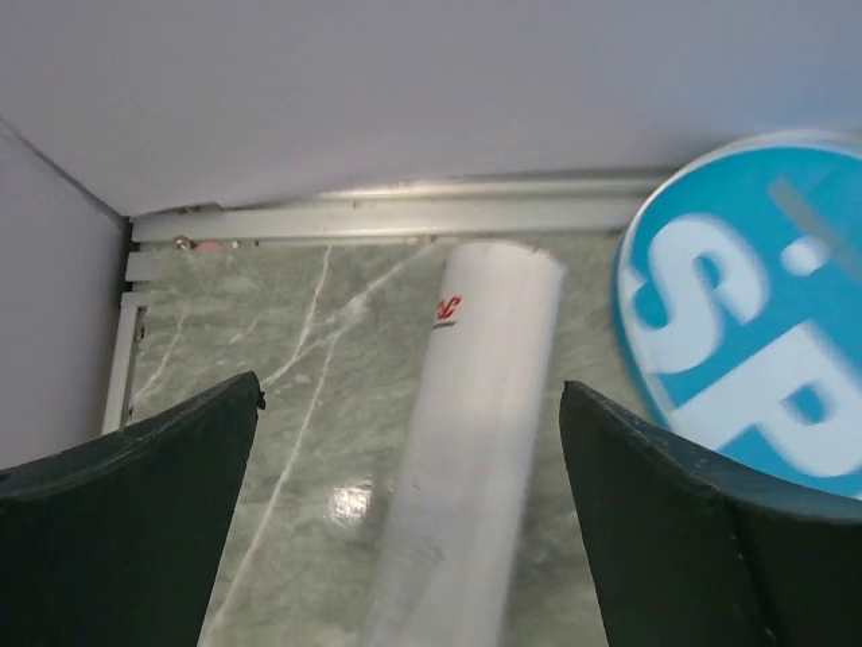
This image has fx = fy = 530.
Is the white cylindrical tube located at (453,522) positioned to the left or right of the gripper in this frame? Reply in plain English.
Relative to the gripper, the white cylindrical tube is on the right.
